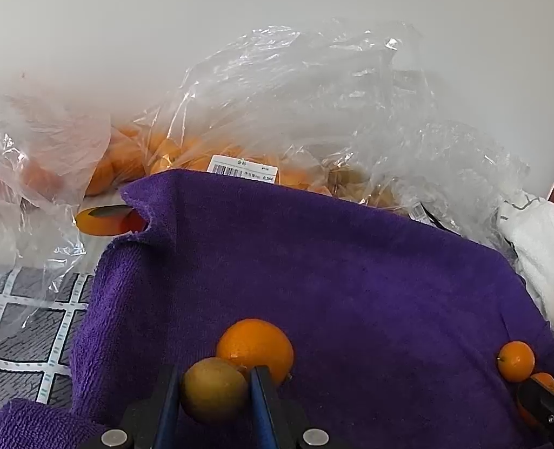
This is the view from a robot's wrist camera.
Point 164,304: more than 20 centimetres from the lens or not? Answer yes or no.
no

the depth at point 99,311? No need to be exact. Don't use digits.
twelve centimetres

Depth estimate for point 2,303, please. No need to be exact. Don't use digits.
thirteen centimetres

